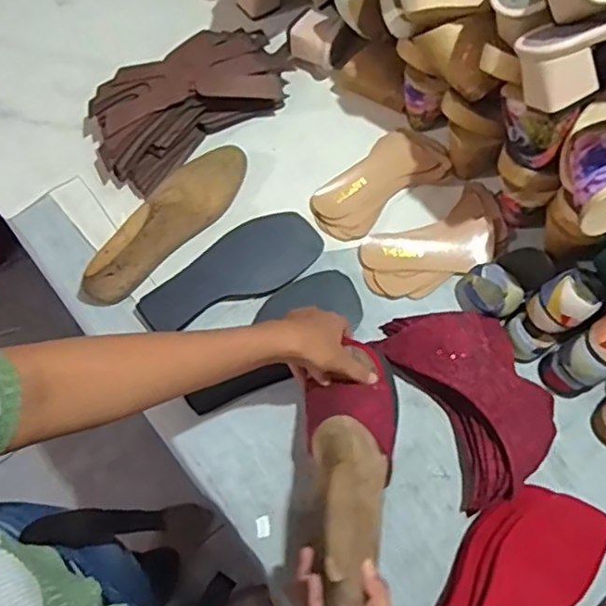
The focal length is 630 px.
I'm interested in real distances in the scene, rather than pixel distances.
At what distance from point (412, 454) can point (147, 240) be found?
35.7cm

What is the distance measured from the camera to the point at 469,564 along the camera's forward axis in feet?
1.945

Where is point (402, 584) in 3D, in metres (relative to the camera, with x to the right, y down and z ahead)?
(0.095, 0.267, 0.610)

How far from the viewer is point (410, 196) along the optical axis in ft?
2.483

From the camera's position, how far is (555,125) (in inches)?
23.71

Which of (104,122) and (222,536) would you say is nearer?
(104,122)

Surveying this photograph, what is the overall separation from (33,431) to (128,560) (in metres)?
0.554

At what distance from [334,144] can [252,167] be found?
105mm

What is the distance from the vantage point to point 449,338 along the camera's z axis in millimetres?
655

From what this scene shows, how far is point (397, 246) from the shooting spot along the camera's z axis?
28.94 inches

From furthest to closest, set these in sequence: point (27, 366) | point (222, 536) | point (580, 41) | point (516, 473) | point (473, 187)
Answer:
point (222, 536)
point (473, 187)
point (516, 473)
point (580, 41)
point (27, 366)

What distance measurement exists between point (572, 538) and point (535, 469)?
79mm

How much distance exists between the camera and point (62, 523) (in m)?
0.539

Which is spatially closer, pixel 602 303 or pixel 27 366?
pixel 27 366

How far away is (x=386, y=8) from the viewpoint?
669mm

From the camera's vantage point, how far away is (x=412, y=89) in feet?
2.332

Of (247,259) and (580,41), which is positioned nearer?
(580,41)

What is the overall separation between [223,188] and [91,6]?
37.4 cm

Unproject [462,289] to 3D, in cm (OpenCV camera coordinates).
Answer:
(18.0, -1.5, 70.9)

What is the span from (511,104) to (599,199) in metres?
0.126

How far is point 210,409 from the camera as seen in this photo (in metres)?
0.666

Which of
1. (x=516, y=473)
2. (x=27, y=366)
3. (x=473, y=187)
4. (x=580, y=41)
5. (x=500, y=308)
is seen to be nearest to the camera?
(x=27, y=366)

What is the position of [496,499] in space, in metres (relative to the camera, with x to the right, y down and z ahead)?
(0.186, 0.189, 0.616)
